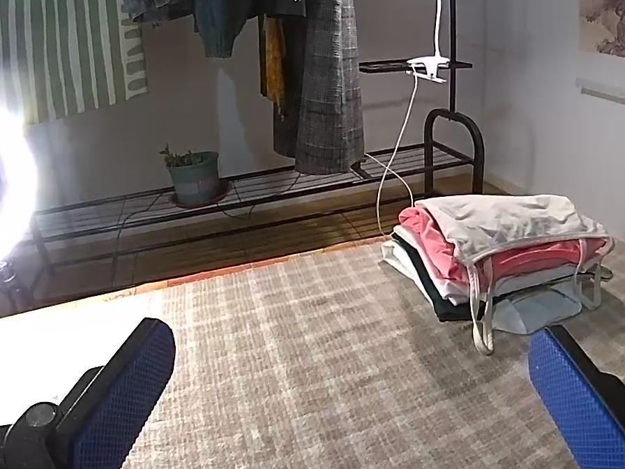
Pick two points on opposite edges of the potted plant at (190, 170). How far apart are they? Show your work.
Physical size ≈ 15.3 cm
Edge pixels: (189, 151), (193, 206)
Size in pixels = √((193 − 189)² + (206 − 151)²) = 55 px
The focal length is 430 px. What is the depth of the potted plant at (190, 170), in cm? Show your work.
Depth = focal length × physical size / size in pixels = 430 × 15.3 / 55 = 119.6 cm
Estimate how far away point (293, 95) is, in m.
1.067
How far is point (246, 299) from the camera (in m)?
0.578
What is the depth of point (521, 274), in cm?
50.5
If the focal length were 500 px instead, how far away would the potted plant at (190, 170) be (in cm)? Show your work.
Depth = focal length × physical size / size in pixels = 500 × 15.3 / 55 = 139.1 cm
